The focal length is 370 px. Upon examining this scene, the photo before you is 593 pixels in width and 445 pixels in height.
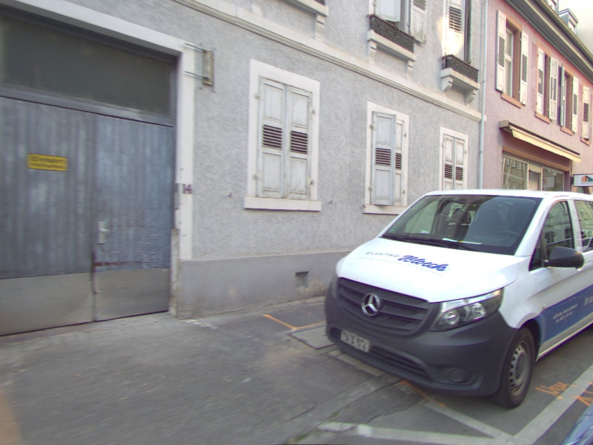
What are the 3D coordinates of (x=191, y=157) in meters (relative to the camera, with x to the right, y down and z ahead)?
(-1.39, -0.84, 4.96)

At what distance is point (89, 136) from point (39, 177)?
2.26 ft

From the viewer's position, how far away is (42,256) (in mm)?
4153

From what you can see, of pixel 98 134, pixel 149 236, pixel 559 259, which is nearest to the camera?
pixel 559 259

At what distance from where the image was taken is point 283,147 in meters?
5.84

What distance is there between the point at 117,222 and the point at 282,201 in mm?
2363

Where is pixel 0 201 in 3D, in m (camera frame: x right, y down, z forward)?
(-3.06, -0.21, 3.93)

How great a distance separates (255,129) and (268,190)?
0.91 m

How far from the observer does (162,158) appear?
4.93 m

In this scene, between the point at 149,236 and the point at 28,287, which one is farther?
the point at 149,236

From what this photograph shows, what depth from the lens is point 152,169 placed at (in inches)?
191

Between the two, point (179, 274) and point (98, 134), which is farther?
point (179, 274)

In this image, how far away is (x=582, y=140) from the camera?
15577mm

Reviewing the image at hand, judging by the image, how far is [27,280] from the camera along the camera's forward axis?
161 inches

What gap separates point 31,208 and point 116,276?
1.16 metres

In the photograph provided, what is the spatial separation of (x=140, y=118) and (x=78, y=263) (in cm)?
185

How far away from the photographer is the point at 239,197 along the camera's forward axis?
5391mm

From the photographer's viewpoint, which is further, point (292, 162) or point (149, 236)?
point (292, 162)

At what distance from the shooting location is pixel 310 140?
6176 mm

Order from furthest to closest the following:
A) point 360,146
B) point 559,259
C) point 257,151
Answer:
point 360,146 → point 257,151 → point 559,259

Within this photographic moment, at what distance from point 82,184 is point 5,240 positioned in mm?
917

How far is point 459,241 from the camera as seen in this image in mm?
3404

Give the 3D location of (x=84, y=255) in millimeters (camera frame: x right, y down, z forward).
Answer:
(-2470, 373, 4405)
